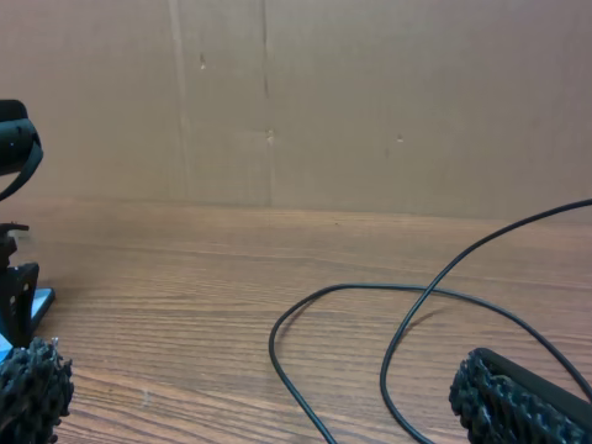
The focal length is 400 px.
<question>I'm trying to figure out if the surface at 308,401 or the surface at 297,154 is closer to the camera. Which? Reply in plain English.</question>
<answer>In this photo, of the surface at 308,401 and the surface at 297,154, the one closer to the camera is the surface at 308,401.</answer>
<question>I need to know which of the surface at 119,136 and the surface at 238,257 is farther from the camera. Reply in plain English.</question>
<answer>Of the surface at 119,136 and the surface at 238,257, the more remote from the camera is the surface at 119,136.</answer>
<question>Depth of the surface at 387,267 from the viewer, in cm? Reply in plain English.</question>
<answer>The distance from the camera to the surface at 387,267 is 48.5 cm.</answer>
<question>Checking: how far is the surface at 312,387 from the surface at 238,257, in cm? Reply in plain English.</question>
<answer>Going straight from the surface at 312,387 to the surface at 238,257 covers 22.8 cm.</answer>
<question>What depth would a depth sensor at the camera report for the surface at 268,359, in cm? Reply in plain English.</question>
<answer>Looking through the camera, the surface at 268,359 is about 35.0 cm away.</answer>
<question>Can you tell how far the surface at 312,387 is from the camera, in cm? Reply in plain English.</question>
<answer>Seen from the camera, the surface at 312,387 lies at a depth of 32.2 cm.</answer>
<question>what's the real distance the surface at 297,154 to the surface at 268,359
In cm, please. Reply in plain English.</question>
<answer>The real-world distance between the surface at 297,154 and the surface at 268,359 is approximately 34.9 cm.</answer>
<question>Say how far the surface at 308,401 is from the surface at 387,267. In cm, please. Reply in plain English.</question>
<answer>The estimated distance from the surface at 387,267 to the surface at 308,401 is 21.8 cm.</answer>
